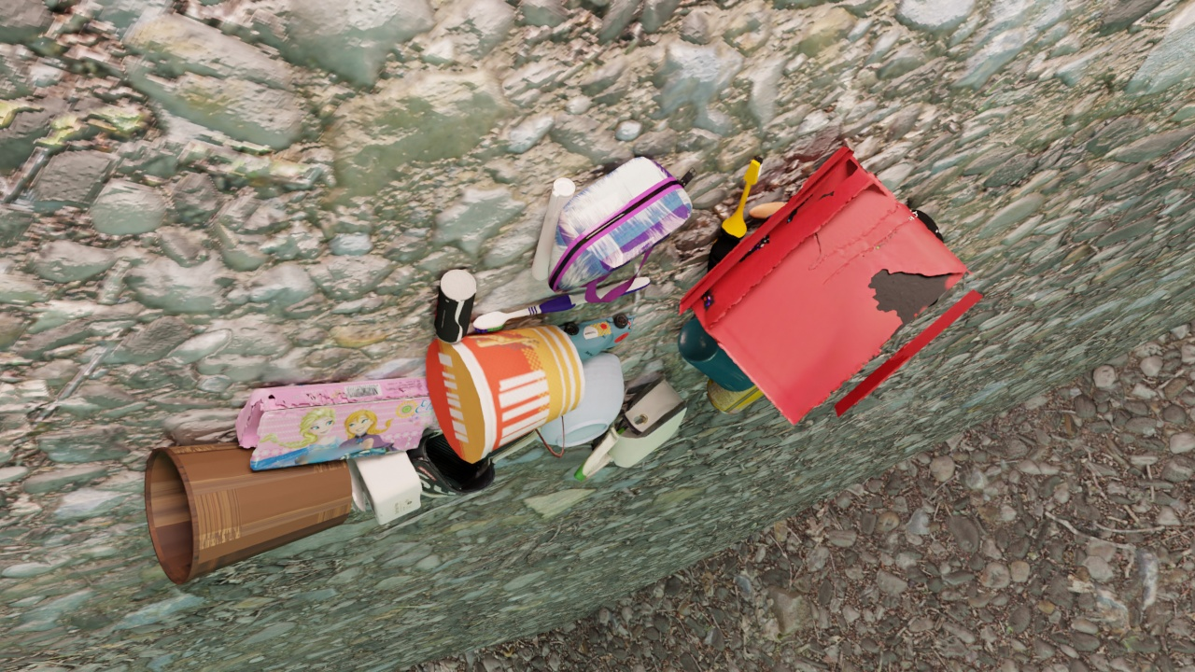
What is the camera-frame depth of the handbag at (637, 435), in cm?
118.3
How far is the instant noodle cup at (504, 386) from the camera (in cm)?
85.6
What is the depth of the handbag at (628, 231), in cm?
74.2
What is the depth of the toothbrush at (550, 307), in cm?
84.9
